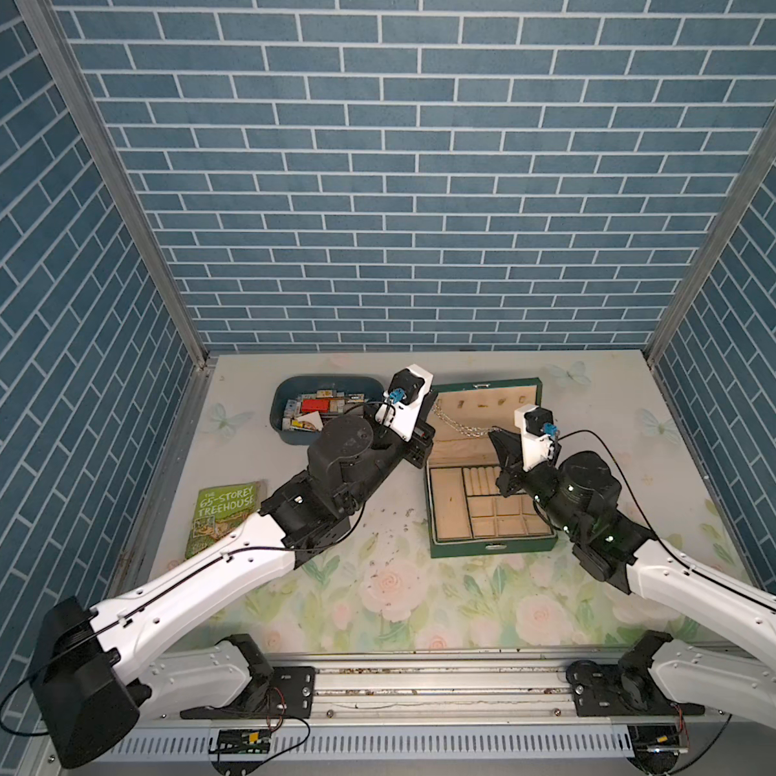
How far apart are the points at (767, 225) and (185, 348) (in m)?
1.30
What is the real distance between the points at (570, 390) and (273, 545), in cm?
88.9
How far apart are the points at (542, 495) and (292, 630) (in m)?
0.49
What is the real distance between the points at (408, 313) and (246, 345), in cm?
44.0
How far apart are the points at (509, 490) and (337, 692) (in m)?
0.43
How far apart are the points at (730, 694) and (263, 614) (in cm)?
68.5
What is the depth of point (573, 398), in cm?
116.7
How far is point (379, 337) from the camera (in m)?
1.23
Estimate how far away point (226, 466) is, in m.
1.03
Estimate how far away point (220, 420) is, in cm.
110.2
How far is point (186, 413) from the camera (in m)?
1.17
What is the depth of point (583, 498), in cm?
59.4
